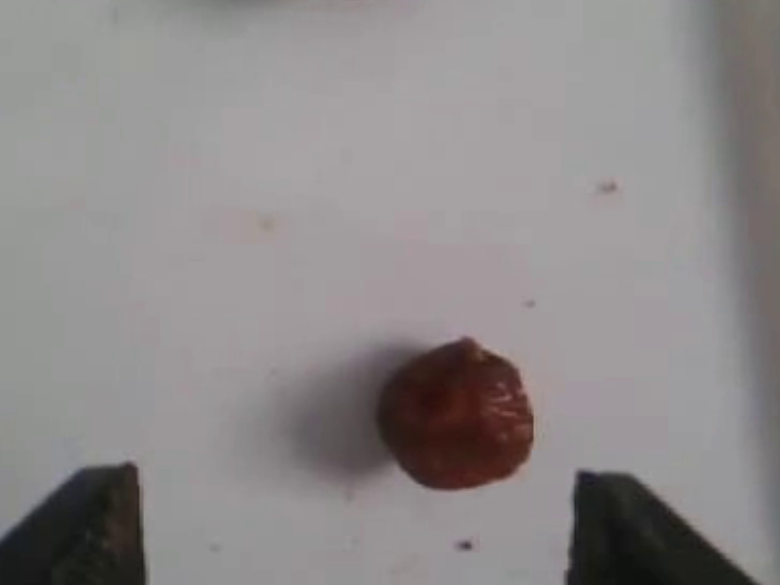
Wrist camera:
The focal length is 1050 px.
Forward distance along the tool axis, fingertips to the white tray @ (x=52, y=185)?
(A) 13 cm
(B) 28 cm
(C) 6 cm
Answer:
C
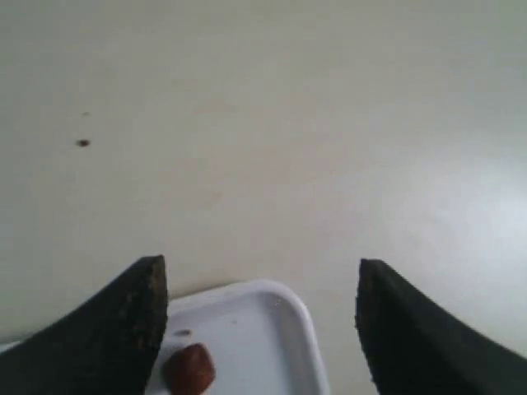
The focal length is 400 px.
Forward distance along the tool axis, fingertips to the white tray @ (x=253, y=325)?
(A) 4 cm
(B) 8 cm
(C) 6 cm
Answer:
B
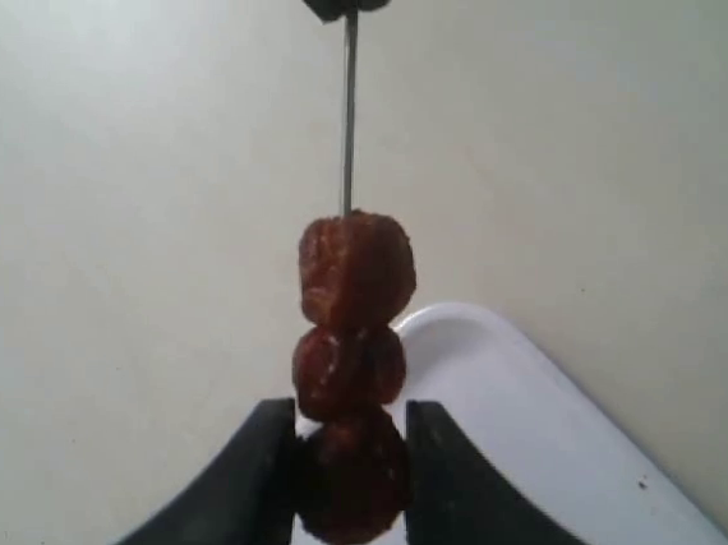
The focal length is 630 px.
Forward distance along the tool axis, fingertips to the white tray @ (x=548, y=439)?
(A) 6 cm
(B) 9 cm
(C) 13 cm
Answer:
B
